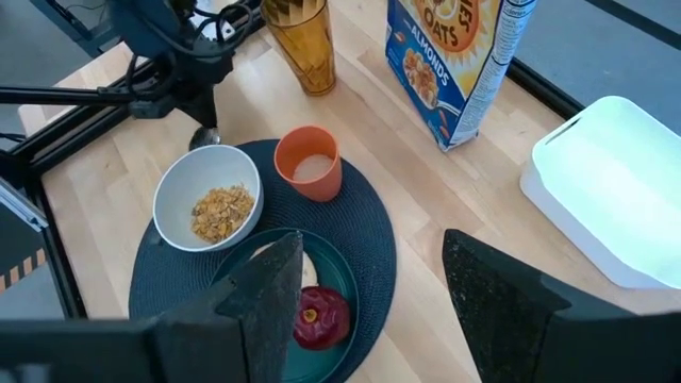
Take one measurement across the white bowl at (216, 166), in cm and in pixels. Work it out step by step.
Physical size: about 15.0 cm
Edges: (208, 146), (208, 250)
Size in the image = 250 - 146 = 104 px
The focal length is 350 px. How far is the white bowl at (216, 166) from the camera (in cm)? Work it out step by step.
Depth = focal length * physical size / size in the image = 350 * 15.0 / 104 = 50.5 cm
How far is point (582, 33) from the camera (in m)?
1.548
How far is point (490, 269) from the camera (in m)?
0.077
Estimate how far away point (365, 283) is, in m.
0.448
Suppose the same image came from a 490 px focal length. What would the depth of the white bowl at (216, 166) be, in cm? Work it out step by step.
Depth = focal length * physical size / size in the image = 490 * 15.0 / 104 = 70.7 cm
